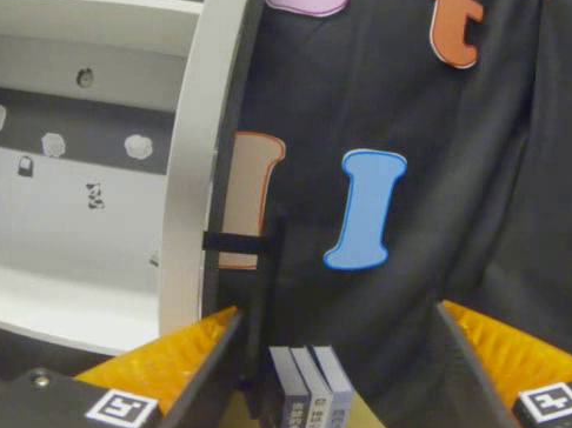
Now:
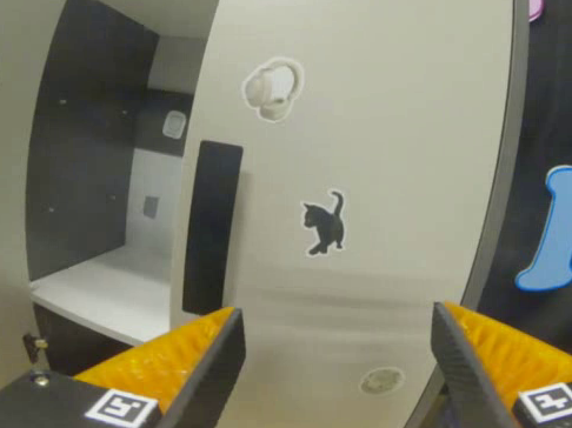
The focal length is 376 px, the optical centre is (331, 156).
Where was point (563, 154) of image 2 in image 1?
[359, 139]
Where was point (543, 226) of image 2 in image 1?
[344, 207]
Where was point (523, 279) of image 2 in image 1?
[331, 258]
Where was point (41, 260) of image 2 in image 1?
out of view
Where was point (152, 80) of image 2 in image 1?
out of view
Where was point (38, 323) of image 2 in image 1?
out of view
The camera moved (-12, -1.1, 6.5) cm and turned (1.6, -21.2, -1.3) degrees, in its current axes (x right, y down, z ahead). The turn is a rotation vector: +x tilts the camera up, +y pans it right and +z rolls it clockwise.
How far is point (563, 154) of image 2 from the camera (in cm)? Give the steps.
In image 1: (359, 139)
Lens distortion: too large to triangulate
Depth by eye ≈ 66.0 cm
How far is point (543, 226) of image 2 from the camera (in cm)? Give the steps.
In image 1: (344, 207)
Lens distortion: too large to triangulate
Depth by eye ≈ 67.3 cm
